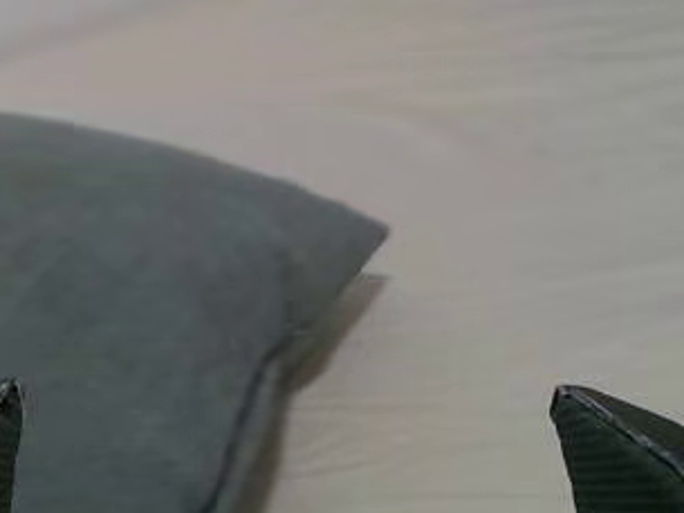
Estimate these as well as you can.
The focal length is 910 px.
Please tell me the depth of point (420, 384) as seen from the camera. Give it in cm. Around 32.4 centimetres.
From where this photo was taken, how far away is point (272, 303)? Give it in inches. Point (272, 303) sits about 12.0 inches away.
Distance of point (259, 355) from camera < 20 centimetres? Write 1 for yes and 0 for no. 0
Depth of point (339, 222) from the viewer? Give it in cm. 35.0 centimetres, roughly.
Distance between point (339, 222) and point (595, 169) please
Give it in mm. 168 millimetres
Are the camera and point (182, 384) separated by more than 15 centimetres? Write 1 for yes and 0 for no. 1
